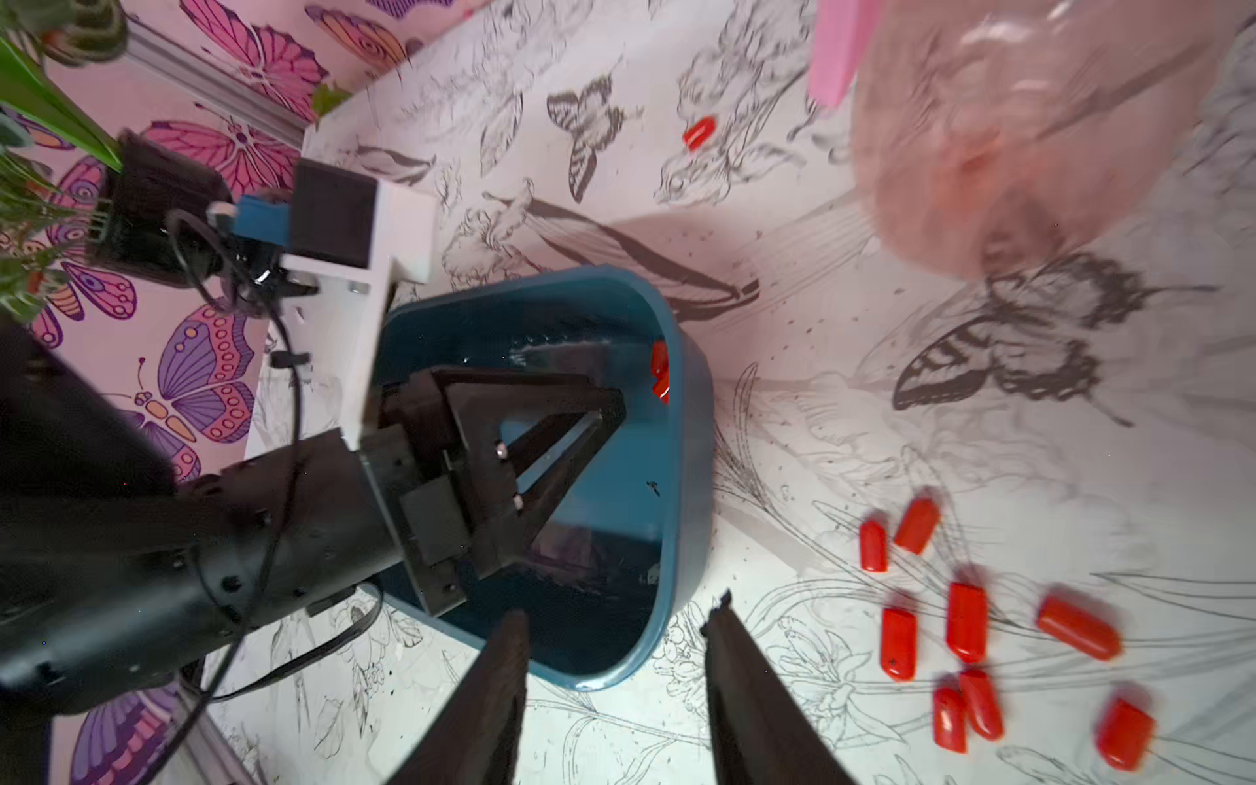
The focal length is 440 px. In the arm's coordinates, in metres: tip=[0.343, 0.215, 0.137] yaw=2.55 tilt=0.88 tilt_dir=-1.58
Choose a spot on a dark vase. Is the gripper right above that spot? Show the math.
Dark vase: at (159, 184)
Going straight down, the gripper lands at: (775, 566)
Error right in the image ~ -0.336 m
Error up in the image ~ 0.214 m
Image right, in the arm's axes = (cos(yaw), sin(yaw)) = (cos(2.55), sin(2.55)) = (-0.830, 0.558)
Image up, in the arm's axes = (-sin(yaw), cos(yaw)) = (-0.558, -0.830)
Move = error right * image right + error up * image up = -0.336 * (-0.830, 0.558) + 0.214 * (-0.558, -0.830) = (0.159, -0.365) m
Goal = tip + move = (0.343, 0.215) + (0.159, -0.365) = (0.502, -0.150) m
Distance to move = sqrt(0.159**2 + (-0.365)**2) = 0.398 m
Lined up (within 0.02 m)? 0.398 >= 0.02, so no
